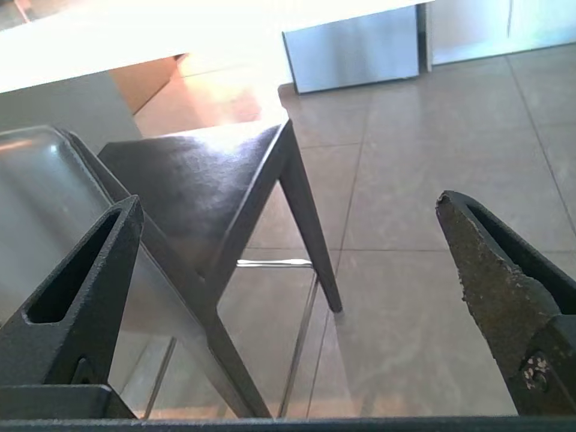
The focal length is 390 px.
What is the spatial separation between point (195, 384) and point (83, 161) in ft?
2.67

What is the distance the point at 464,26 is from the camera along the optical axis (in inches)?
68.39

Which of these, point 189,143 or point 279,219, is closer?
point 189,143

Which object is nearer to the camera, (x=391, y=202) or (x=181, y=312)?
(x=181, y=312)

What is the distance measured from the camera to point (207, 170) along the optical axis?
581 mm

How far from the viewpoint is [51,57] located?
0.762 ft

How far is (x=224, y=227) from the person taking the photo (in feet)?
1.55

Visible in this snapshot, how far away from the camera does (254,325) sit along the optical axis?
102.2 centimetres

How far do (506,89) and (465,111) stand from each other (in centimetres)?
20.6

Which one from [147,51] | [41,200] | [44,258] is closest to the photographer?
[147,51]

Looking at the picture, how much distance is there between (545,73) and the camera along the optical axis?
1.58 meters

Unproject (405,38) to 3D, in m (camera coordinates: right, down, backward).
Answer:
(0.511, -0.779, -1.730)

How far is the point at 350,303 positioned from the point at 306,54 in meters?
1.33

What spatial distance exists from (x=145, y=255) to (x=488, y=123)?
144.5cm

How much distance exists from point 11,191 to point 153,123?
217.6 cm

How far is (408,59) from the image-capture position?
179.0cm

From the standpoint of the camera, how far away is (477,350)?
0.84m

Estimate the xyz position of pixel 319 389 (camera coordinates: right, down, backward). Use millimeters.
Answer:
(66, 383, -854)

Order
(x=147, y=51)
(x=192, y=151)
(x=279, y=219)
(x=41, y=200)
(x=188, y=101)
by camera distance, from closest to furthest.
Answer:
(x=147, y=51) → (x=41, y=200) → (x=192, y=151) → (x=279, y=219) → (x=188, y=101)

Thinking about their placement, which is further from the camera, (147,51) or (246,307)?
(246,307)

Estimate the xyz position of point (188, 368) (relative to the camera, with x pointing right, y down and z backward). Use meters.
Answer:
(-0.259, 0.391, -0.973)

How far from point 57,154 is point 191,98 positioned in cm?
233.0

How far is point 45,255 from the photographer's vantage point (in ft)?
1.06
